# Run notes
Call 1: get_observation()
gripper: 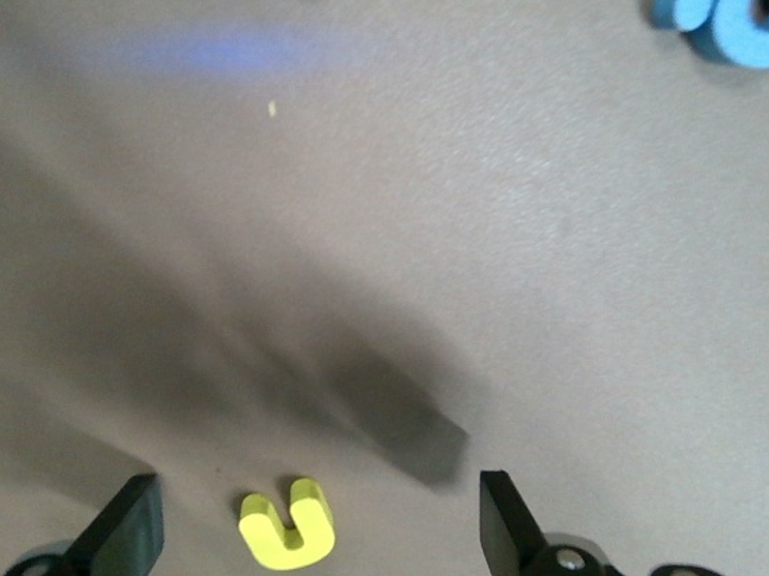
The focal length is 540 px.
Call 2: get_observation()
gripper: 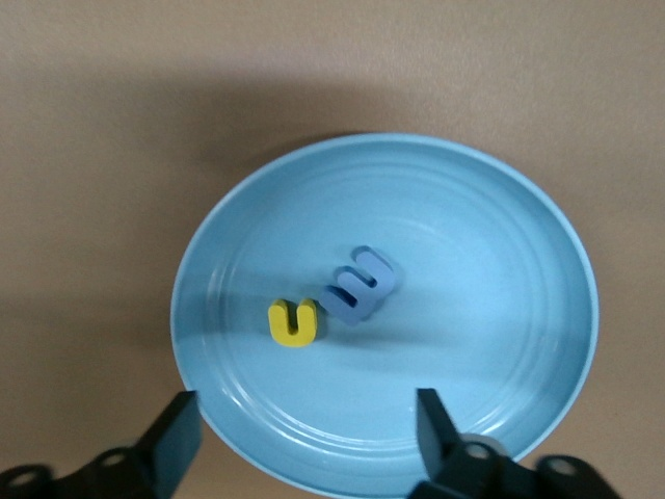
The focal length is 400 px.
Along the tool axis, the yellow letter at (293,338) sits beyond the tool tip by 3.9 cm.
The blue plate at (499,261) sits 18.8 cm from the camera.
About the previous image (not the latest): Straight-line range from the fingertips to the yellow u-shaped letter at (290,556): 2.3 cm.
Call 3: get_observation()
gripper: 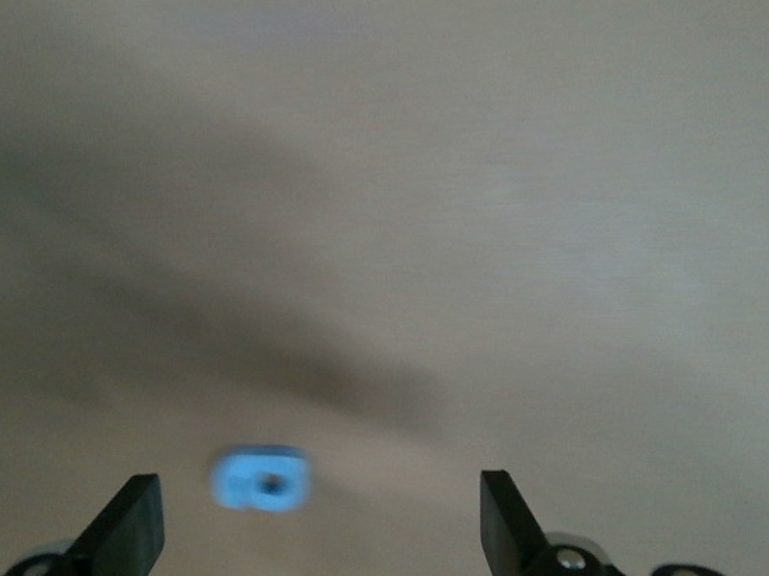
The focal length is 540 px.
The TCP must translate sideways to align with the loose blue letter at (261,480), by 2.6 cm to the left.
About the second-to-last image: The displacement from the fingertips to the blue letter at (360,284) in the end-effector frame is 2.3 cm to the right, 4.0 cm up and 3.5 cm forward.
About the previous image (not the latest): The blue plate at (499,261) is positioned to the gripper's right.
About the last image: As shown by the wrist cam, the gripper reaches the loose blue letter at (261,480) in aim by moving down.
